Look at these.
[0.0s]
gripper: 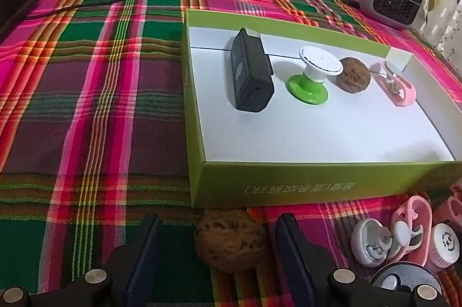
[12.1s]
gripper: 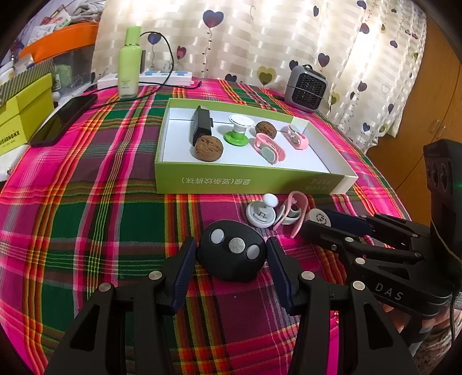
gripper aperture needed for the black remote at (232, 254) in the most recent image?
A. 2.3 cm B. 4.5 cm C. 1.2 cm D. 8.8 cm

B

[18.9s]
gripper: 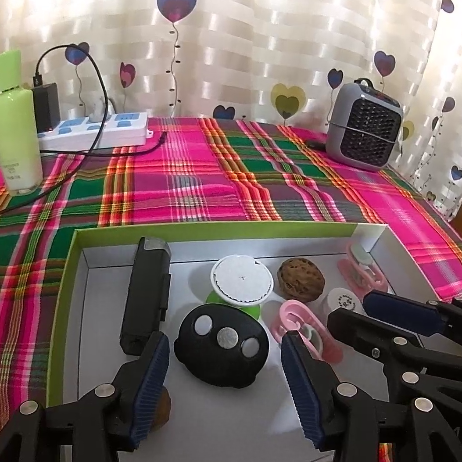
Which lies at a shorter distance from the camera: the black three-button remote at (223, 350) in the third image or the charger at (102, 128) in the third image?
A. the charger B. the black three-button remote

B

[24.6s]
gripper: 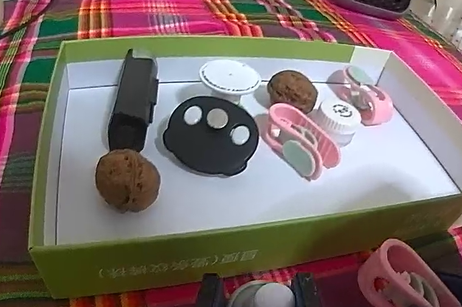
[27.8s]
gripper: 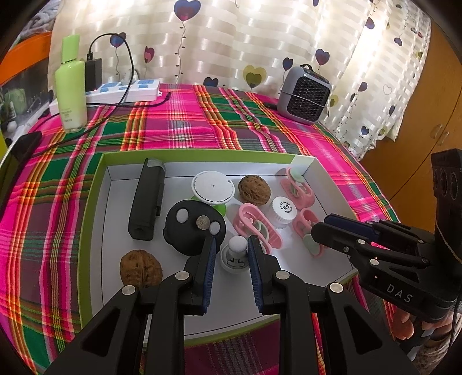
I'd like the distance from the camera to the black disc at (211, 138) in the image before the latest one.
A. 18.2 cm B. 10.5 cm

A

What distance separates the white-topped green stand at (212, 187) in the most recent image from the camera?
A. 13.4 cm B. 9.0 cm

A

